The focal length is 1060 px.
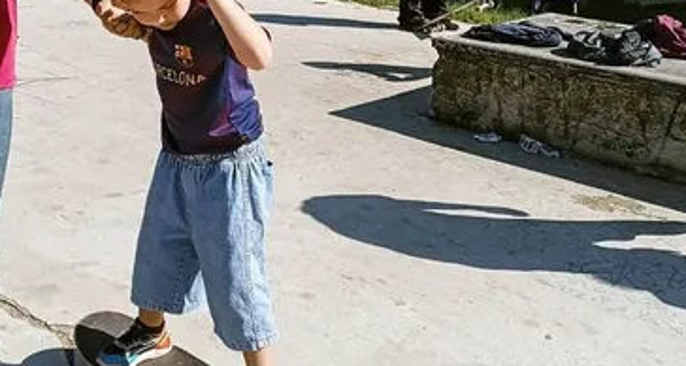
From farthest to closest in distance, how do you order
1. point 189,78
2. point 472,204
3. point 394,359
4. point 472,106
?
point 472,106, point 472,204, point 394,359, point 189,78

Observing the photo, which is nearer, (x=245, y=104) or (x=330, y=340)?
(x=245, y=104)

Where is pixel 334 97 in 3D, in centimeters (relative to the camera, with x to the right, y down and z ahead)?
(-6, -54, 666)

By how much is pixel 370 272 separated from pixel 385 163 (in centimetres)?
142

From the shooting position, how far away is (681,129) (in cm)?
534

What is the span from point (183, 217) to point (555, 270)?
192 cm

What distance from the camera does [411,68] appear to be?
7.68 metres

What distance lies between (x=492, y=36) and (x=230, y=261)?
3751 mm

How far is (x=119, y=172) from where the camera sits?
16.1 feet

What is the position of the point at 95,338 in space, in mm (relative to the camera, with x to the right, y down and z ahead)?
(-747, 472, 3149)

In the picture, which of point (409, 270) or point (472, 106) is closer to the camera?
point (409, 270)

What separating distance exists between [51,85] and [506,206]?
9.96 feet

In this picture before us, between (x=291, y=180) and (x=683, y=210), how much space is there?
5.83ft

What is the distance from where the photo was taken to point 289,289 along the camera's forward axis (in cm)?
385

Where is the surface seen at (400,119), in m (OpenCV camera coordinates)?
(0.33, -0.36, 6.21)

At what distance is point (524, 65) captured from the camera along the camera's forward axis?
5816mm

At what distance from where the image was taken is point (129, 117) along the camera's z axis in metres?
5.81

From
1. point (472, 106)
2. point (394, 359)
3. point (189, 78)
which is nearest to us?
point (189, 78)

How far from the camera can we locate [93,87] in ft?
21.1

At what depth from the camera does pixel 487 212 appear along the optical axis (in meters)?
4.81

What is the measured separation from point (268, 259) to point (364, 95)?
2854mm

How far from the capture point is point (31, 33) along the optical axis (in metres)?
8.00

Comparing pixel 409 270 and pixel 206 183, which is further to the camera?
pixel 409 270
